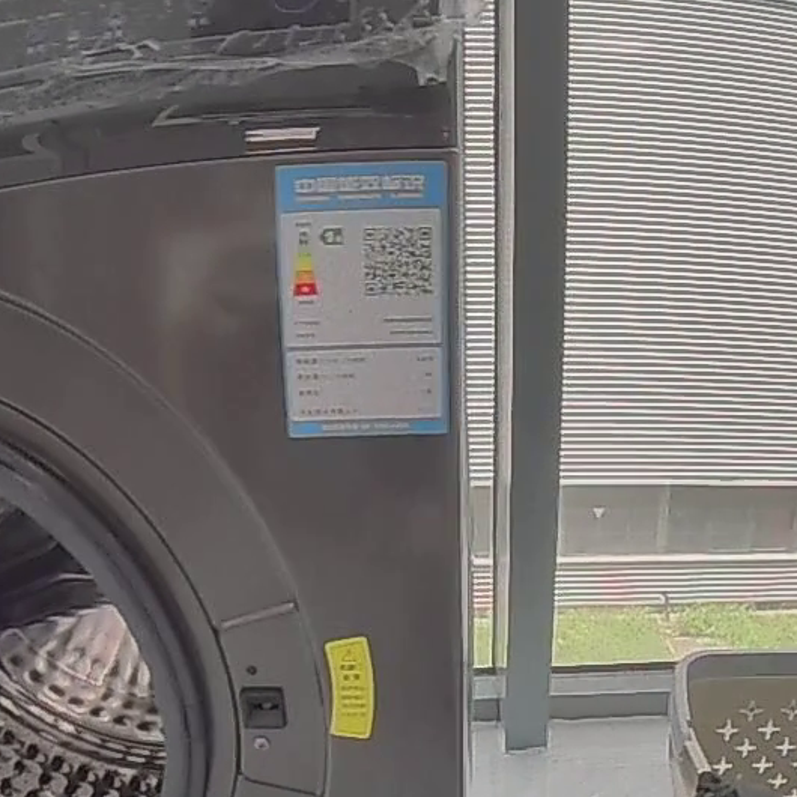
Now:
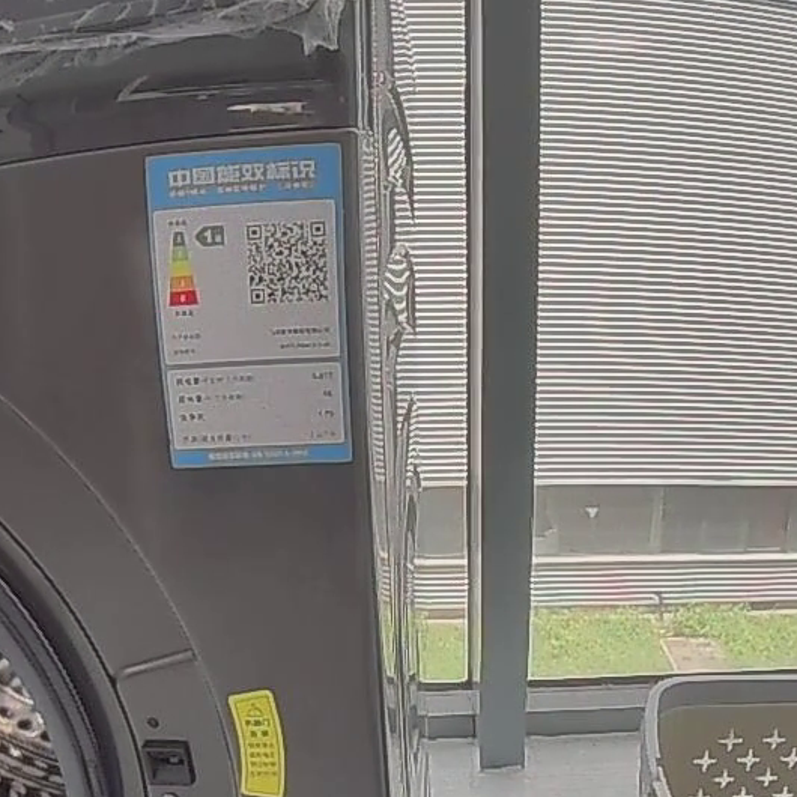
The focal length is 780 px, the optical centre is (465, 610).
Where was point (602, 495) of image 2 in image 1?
[608, 496]
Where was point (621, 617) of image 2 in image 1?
[627, 616]
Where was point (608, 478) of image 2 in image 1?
[615, 479]
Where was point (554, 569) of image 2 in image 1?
[564, 567]
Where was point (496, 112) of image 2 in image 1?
[528, 116]
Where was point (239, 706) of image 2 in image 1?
[335, 652]
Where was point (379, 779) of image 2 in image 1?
[455, 723]
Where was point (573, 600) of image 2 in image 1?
[579, 600]
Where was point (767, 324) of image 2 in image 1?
[779, 324]
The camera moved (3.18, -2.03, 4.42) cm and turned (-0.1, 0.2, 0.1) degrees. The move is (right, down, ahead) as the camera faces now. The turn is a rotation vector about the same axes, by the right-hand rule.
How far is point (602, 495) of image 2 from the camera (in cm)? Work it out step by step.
In image 1: (608, 496)
Lens distortion: small
Corrected for the turn = (608, 496) rotated by (0.1, -0.2, -0.1) degrees = (605, 494)
Shift in x = 605 - 602 = 3 px, too small to triangulate
Depth ≈ 112.4 cm
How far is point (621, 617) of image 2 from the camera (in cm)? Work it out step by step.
In image 1: (627, 616)
Lens distortion: small
Corrected for the turn = (627, 616) rotated by (0.1, -0.2, -0.1) degrees = (624, 614)
Shift in x = 624 - 621 = 3 px, too small to triangulate
Depth ≈ 121.0 cm
